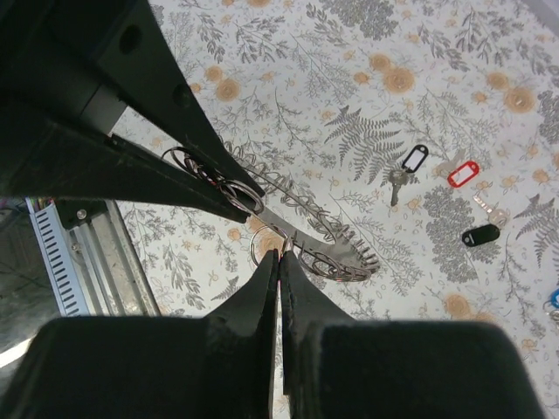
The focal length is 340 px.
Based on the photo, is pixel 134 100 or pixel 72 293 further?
pixel 72 293

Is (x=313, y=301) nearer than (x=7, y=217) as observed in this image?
Yes

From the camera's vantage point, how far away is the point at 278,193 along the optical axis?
495 millimetres

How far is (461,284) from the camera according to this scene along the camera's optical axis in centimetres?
43.9

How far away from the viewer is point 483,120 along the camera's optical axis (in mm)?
486

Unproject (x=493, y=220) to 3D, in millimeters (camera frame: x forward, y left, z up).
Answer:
(452, -281, -9)

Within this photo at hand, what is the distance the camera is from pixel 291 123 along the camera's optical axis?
1.700ft

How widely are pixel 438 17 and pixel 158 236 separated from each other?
1.800 ft

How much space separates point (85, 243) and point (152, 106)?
1.596 feet

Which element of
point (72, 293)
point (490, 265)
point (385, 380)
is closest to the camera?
point (385, 380)

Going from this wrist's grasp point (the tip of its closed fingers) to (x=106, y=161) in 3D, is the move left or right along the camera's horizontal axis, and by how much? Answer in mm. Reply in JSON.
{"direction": "left", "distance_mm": 51}

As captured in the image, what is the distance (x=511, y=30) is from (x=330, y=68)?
0.911ft

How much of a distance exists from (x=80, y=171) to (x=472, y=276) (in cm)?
46.8

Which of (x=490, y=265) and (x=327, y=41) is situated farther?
(x=327, y=41)

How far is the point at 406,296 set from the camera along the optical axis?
0.443 meters

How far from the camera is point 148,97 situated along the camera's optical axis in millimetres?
102

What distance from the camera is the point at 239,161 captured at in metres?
0.512

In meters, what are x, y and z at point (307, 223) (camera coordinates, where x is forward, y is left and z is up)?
(0.479, -0.035, -0.015)

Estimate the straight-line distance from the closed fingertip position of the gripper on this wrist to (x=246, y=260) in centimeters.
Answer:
33.5

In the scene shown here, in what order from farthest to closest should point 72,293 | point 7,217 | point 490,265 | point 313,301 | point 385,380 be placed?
point 7,217 → point 72,293 → point 490,265 → point 313,301 → point 385,380

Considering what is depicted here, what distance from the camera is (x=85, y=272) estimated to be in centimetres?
50.1

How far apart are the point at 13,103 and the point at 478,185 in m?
0.510

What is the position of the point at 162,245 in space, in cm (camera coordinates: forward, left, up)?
(49.7, 17.4, -4.7)

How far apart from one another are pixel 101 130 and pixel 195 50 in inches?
20.19

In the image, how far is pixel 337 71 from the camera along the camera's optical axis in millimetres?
530

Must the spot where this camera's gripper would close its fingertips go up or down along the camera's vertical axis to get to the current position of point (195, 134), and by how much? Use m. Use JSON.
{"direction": "up", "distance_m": 0.048}

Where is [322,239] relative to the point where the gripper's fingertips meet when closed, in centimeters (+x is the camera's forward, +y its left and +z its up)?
(32.3, -5.6, -1.8)
